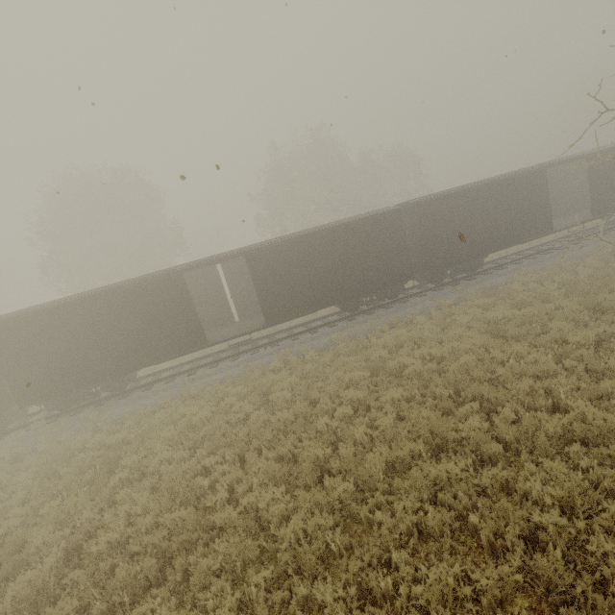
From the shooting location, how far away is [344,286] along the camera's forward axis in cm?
1506

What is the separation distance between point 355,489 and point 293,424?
112 inches

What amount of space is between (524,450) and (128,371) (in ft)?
46.5

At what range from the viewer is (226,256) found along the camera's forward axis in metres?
13.6

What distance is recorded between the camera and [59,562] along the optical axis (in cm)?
614

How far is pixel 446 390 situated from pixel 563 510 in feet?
11.6

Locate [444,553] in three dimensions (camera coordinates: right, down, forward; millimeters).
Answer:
(1906, 3418, 4281)

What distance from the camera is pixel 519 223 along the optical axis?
16672 mm

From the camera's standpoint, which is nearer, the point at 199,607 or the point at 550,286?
the point at 199,607

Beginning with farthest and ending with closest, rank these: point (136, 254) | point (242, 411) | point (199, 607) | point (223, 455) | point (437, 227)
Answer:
1. point (136, 254)
2. point (437, 227)
3. point (242, 411)
4. point (223, 455)
5. point (199, 607)

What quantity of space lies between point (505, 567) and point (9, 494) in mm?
13328

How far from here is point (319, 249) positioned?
1454 cm

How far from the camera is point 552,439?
574cm

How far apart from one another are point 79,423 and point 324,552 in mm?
11930

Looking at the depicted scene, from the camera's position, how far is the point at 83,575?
5.44m

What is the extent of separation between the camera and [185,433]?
9.33 metres

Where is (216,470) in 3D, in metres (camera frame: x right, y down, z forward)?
(-2.26, 4.06, 7.66)

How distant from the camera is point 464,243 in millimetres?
16156

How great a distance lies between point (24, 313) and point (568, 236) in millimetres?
30010

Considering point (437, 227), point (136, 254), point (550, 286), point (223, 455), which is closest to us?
point (223, 455)

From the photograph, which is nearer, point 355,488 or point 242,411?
point 355,488

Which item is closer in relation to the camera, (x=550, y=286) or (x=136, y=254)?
(x=550, y=286)

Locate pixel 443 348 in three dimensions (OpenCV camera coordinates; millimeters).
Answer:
(4470, 1343, 10109)
